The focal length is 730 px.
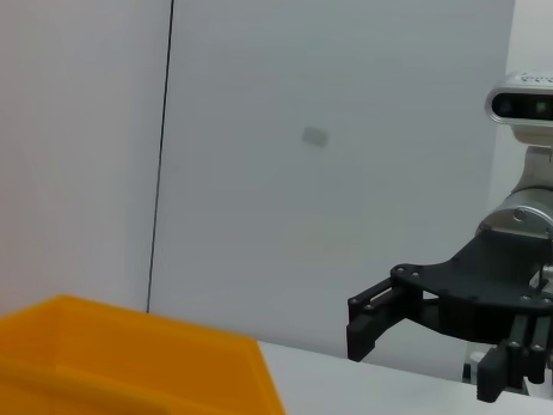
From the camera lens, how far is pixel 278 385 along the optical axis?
0.78 meters

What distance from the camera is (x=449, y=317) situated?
1.327ft

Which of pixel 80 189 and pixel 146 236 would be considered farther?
pixel 146 236

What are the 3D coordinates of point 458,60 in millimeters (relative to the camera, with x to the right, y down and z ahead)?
(203, -165, 826)

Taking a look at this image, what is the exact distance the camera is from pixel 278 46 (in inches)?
33.98

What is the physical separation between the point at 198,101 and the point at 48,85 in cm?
27.0

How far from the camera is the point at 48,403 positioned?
18.44 inches

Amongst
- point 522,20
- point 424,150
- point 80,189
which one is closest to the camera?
point 80,189

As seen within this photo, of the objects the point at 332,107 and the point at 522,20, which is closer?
the point at 332,107

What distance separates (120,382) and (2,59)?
0.28 metres

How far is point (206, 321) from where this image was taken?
927 millimetres

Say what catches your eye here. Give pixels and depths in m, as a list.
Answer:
- bin (104, 388): 0.449 m

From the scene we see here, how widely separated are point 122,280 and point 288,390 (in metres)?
0.24

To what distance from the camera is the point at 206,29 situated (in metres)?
0.88

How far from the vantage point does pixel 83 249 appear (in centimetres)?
75.5

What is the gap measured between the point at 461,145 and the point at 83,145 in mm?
420

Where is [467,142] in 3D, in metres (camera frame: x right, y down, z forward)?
(0.215, -0.073, 0.836)

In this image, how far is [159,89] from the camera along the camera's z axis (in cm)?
88.5
